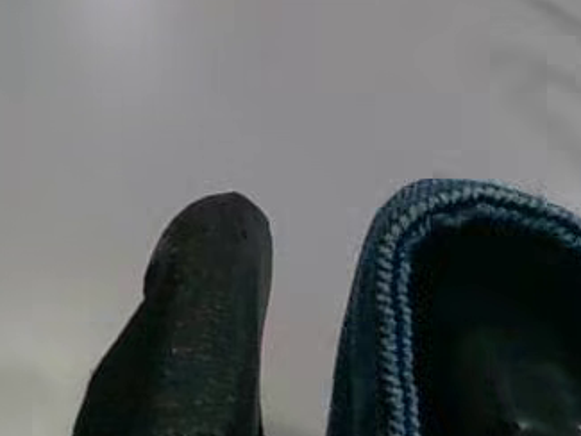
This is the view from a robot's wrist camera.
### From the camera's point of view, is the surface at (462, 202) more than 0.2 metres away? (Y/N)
N.

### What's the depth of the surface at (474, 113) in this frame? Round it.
That's 0.24 metres.

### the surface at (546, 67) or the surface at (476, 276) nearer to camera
the surface at (476, 276)

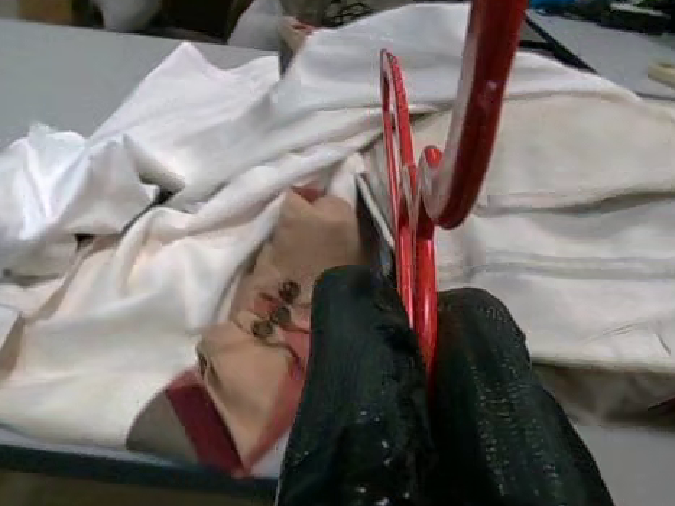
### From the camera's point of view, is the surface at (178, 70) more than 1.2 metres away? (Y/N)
N.

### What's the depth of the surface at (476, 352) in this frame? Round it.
That's 0.07 metres.

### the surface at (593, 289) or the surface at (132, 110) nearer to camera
the surface at (593, 289)

